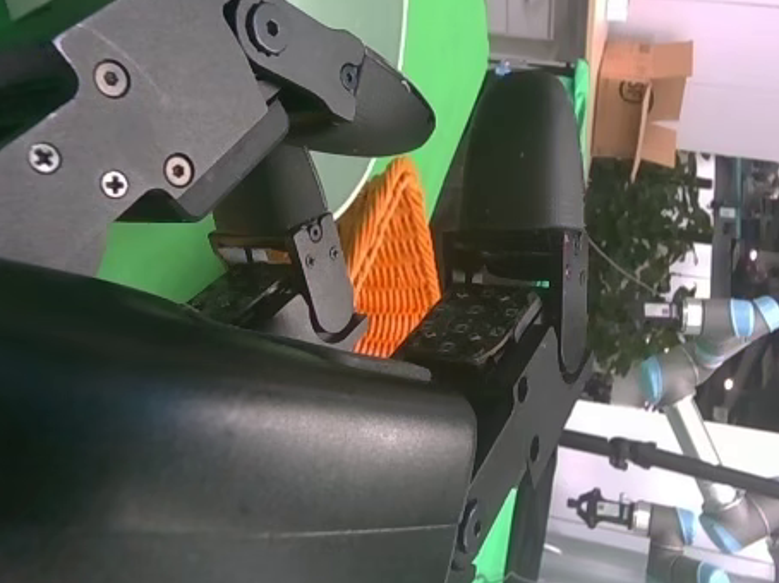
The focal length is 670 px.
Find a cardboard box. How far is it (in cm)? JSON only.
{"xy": [642, 74], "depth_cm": 256.5}
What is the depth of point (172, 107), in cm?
9.9
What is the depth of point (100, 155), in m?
0.089
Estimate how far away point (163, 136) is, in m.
0.098
